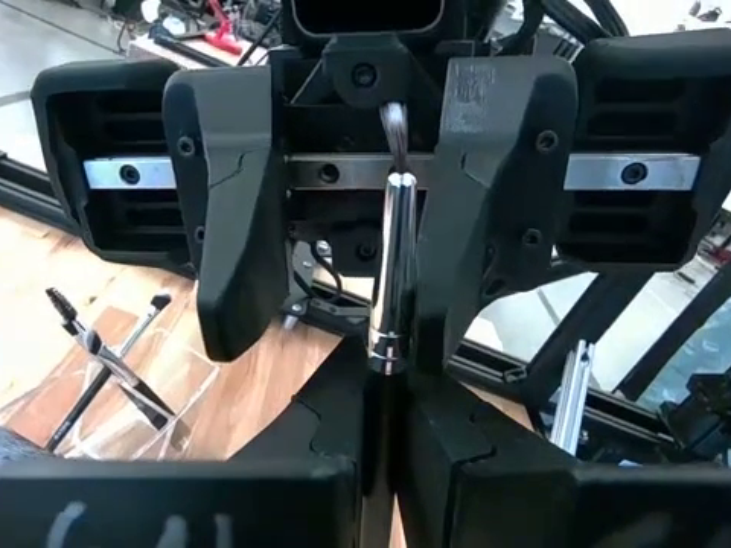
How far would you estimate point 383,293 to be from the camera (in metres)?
0.09

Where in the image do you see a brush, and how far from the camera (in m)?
(389, 229), 0.087 m

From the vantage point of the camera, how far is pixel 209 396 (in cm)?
41.2

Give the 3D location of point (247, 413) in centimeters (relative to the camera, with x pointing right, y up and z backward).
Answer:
(-10.1, -11.9, -41.4)

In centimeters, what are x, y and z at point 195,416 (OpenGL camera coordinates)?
(-13.7, -11.5, -38.7)

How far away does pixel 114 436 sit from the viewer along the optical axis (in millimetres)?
342

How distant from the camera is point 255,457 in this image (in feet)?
0.19

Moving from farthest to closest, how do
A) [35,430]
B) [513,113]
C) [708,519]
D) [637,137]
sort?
[35,430] > [637,137] > [513,113] > [708,519]

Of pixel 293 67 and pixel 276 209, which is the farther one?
pixel 293 67

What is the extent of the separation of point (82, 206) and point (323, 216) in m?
0.07

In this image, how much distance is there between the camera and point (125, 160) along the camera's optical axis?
0.464ft

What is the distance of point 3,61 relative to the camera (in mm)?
3018

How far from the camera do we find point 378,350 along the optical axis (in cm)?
8.7

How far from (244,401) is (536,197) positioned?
0.36 metres

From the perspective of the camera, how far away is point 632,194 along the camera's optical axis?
0.470ft

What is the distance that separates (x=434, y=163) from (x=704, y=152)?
7.8cm

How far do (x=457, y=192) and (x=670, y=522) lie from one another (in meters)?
0.07

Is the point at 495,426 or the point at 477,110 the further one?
the point at 477,110
